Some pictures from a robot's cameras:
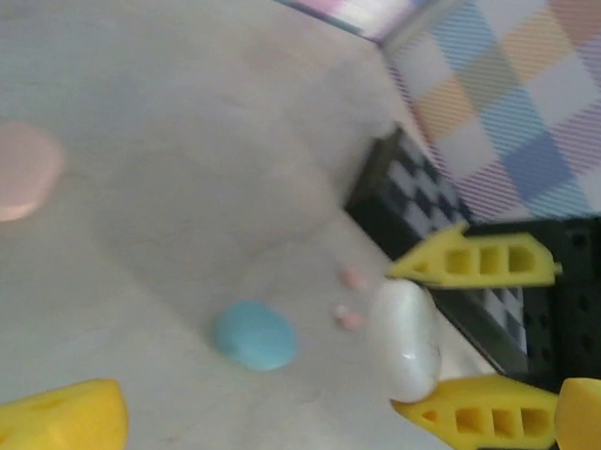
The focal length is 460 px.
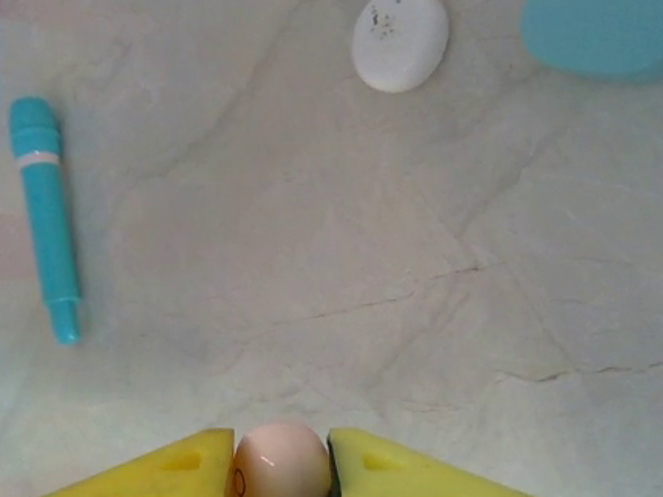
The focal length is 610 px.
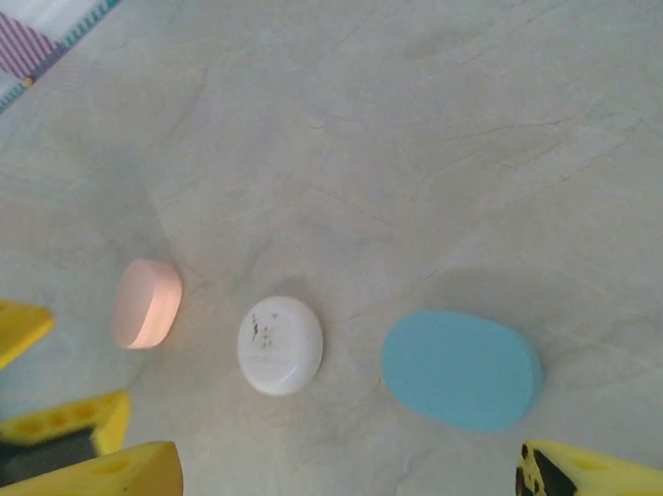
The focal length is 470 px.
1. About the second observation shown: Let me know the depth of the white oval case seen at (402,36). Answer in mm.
Approximately 275 mm.
